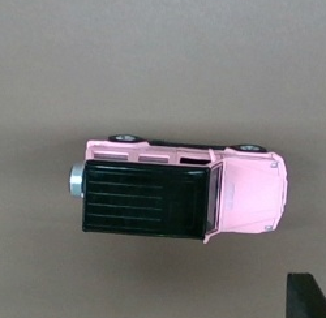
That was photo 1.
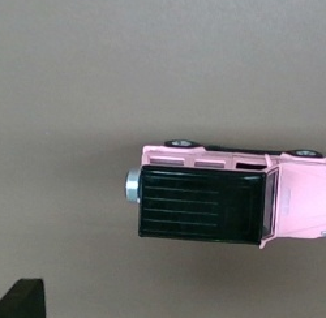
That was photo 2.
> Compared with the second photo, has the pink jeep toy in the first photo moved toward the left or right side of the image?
Left
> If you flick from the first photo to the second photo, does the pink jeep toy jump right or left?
Right
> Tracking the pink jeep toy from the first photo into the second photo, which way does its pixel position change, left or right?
Right
